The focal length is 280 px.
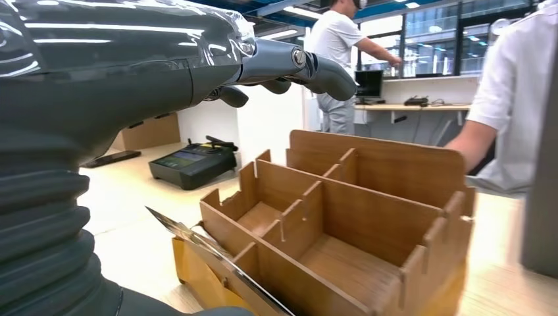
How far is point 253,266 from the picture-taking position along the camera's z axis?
0.674 ft

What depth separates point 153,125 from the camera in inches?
44.06

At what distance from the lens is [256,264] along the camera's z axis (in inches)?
8.17

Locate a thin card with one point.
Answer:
[203, 243]
